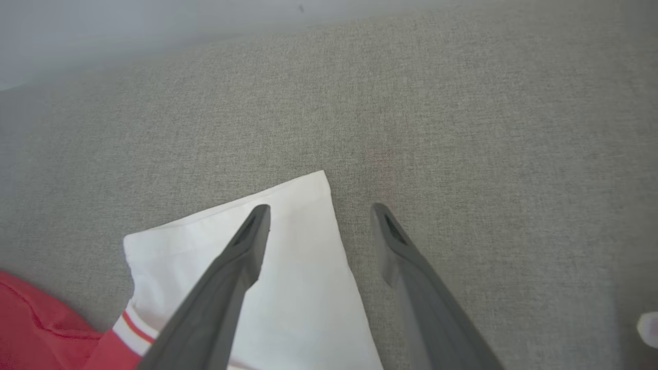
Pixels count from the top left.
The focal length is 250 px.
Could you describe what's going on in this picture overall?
Two dark gripper fingers reach in from the bottom of the view over a grey, textured surface. Beneath them lies a piece of white material, with red material trimmed in white at the lower left. A small, pale rounded object is partly visible at the right edge.
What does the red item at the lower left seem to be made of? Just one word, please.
Fabric
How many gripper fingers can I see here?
There are two gripper fingers.
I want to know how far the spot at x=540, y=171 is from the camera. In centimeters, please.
Seen from the camera, the spot at x=540, y=171 lies at a depth of 13.8 centimeters.
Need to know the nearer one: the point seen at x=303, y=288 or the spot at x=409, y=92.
Of the point seen at x=303, y=288 and the spot at x=409, y=92, the lower depth value goes to the point seen at x=303, y=288.
